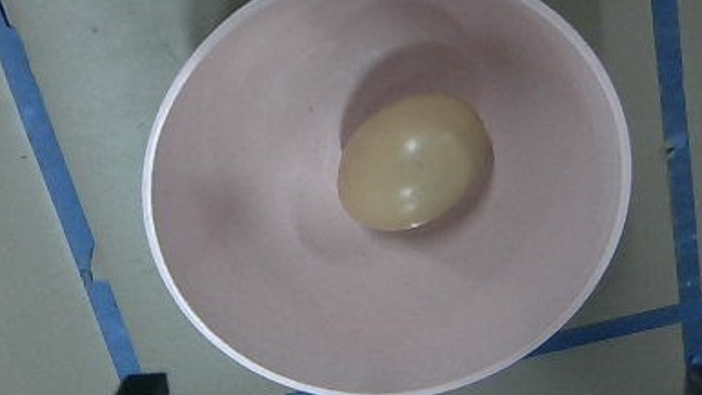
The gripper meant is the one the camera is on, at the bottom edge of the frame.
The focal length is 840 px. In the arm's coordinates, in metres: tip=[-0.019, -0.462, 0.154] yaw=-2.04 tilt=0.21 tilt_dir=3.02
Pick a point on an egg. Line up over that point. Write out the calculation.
Egg: pixel (417, 155)
Spot straight below the gripper: (363, 133)
Gap right in the image ≈ 0.017 m
Gap up in the image ≈ -0.006 m
Image right, in the arm's axes = (cos(yaw), sin(yaw)) = (cos(-2.04), sin(-2.04)) = (-0.452, -0.892)
Image up, in the arm's axes = (-sin(yaw), cos(yaw)) = (0.892, -0.452)
Move = gap right * image right + gap up * image up = 0.017 * (-0.452, -0.892) + (-0.006) * (0.892, -0.452) = (-0.013, -0.012) m
New position = tip + move = (-0.019, -0.462) + (-0.013, -0.012) = (-0.032, -0.474) m
Distance to move = sqrt((-0.013)^2 + (-0.012)^2) = 0.018 m
Lined up already (within 0.02 m)? 0.018 < 0.02, so yes
